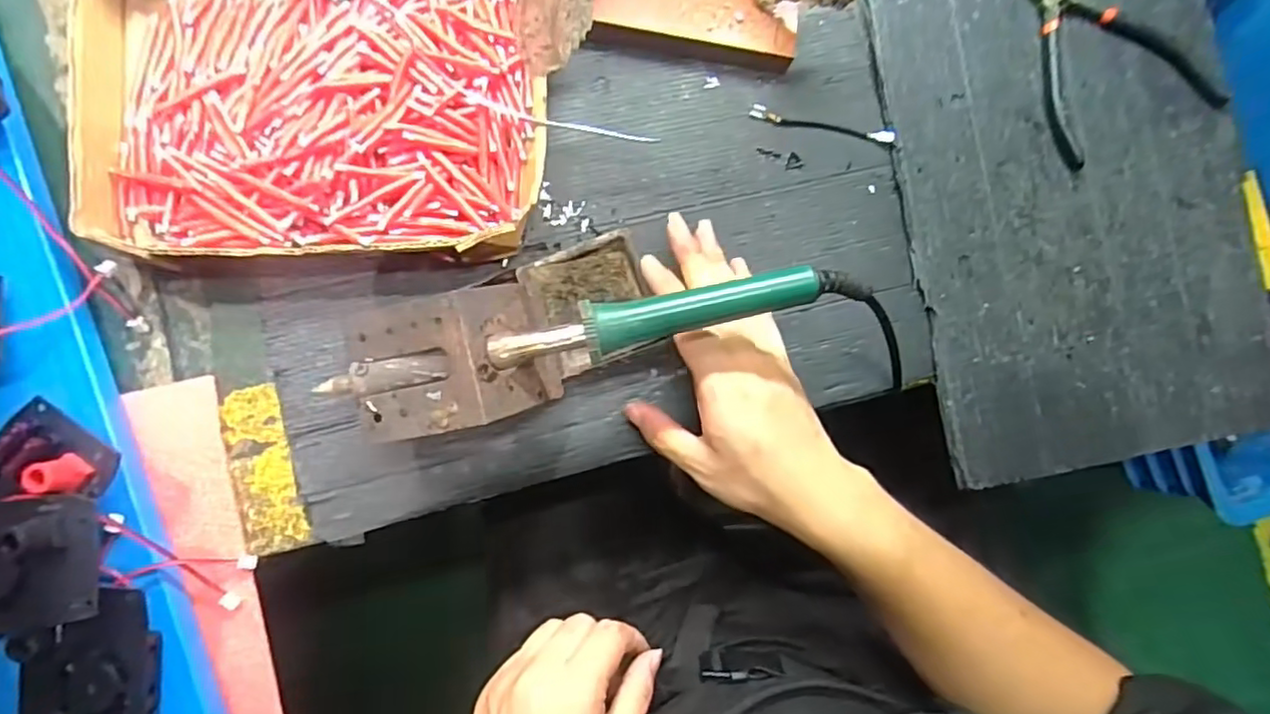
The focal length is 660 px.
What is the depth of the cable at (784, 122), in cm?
44.5
